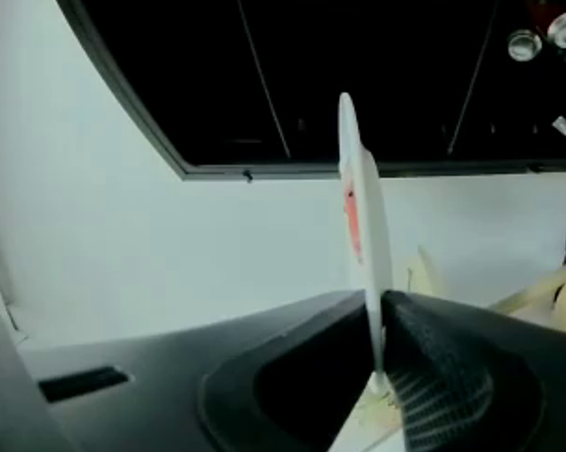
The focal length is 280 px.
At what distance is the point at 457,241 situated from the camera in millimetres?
755

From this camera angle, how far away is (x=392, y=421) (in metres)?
0.424

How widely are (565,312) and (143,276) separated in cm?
135.6

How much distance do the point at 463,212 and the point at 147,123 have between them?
797 mm

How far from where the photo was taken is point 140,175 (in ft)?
3.173

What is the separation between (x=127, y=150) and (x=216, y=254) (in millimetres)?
459

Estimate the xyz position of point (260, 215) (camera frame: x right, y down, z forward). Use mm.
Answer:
(-68, -30, 888)

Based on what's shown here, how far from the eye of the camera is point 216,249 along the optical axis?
97.3 cm

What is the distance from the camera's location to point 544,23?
19.4cm

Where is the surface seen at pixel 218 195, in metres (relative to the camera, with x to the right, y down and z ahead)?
(-0.201, -0.090, 0.906)

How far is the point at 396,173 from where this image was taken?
33.4 cm

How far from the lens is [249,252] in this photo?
94.3 cm

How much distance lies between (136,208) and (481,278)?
1198mm

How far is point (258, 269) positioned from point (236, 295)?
0.141 metres

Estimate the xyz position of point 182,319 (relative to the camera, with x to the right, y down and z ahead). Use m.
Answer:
(-0.389, 0.358, 1.134)

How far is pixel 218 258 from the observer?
98.4cm

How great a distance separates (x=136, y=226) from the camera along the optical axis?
41.10 inches
